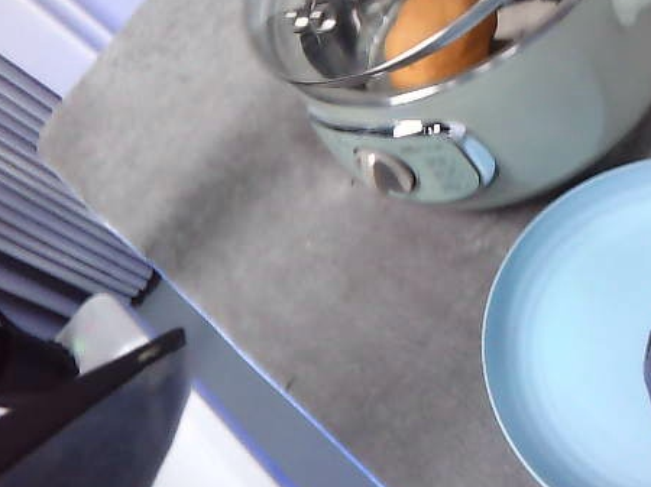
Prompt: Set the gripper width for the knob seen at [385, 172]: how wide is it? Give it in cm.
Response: Approx. 3.8 cm.

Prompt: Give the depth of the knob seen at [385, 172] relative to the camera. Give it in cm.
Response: Approx. 37.9 cm.

